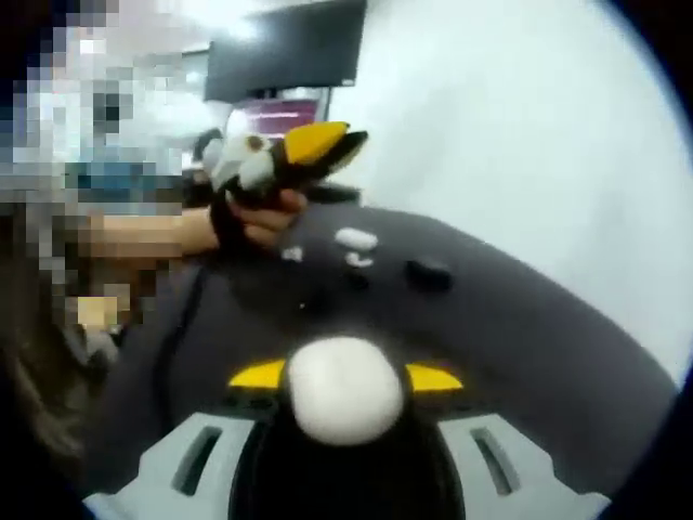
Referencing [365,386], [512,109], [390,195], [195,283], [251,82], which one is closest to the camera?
[365,386]

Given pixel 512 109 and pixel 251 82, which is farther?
pixel 251 82

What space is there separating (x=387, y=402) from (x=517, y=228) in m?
0.62

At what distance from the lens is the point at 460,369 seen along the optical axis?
134 millimetres

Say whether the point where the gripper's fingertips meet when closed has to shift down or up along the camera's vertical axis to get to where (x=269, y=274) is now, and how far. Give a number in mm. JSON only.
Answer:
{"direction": "up", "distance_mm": 42}

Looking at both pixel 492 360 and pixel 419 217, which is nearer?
pixel 492 360

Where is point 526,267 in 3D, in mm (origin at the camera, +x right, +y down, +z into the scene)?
(427, 13, 424)

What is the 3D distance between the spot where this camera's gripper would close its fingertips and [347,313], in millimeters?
60

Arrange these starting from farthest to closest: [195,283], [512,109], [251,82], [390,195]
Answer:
[390,195] → [251,82] → [512,109] → [195,283]

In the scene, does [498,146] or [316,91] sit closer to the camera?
[498,146]

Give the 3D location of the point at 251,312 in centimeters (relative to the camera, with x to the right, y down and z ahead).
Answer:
(-7.5, 4.0, 16.5)

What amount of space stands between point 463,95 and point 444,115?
12.2 centimetres

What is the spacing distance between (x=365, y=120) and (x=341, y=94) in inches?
27.70

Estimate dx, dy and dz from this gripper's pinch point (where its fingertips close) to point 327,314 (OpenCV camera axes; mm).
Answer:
(-28, -13, 52)

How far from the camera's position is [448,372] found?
0.13 metres

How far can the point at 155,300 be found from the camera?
14.5 centimetres

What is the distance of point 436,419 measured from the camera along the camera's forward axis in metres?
0.06

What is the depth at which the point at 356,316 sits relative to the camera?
0.18m

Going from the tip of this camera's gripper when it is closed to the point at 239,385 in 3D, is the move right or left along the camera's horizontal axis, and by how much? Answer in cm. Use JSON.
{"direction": "left", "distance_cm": 5.8}

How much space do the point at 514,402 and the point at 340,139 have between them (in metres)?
0.22

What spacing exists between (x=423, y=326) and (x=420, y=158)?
86.1cm

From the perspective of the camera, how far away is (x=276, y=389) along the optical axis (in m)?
0.08

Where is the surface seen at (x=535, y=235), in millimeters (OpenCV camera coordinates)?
(472, -65, 431)

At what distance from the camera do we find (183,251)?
0.22m

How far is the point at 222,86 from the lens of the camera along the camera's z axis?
1.938 ft

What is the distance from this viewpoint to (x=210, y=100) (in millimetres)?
627

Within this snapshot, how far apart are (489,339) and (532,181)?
50.8 cm
